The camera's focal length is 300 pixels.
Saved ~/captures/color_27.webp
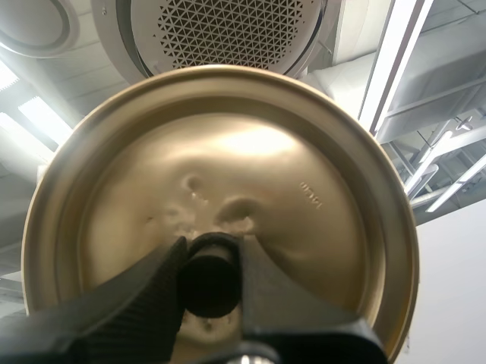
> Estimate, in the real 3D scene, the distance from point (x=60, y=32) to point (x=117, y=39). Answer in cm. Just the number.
76.0
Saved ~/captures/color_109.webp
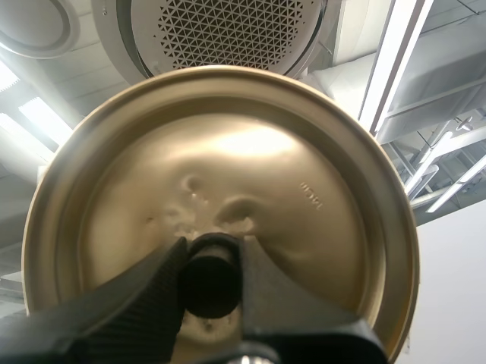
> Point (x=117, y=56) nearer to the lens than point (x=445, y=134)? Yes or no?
yes
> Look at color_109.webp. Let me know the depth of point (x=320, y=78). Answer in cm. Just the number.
244.8
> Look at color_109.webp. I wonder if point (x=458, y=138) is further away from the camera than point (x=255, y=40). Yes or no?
yes
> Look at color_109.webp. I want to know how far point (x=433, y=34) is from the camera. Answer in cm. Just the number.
216.1
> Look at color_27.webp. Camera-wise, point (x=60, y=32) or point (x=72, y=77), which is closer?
point (x=60, y=32)
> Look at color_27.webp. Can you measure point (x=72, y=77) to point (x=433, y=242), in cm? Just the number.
240.3
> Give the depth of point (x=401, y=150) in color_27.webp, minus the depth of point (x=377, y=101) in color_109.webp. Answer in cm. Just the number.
236.5
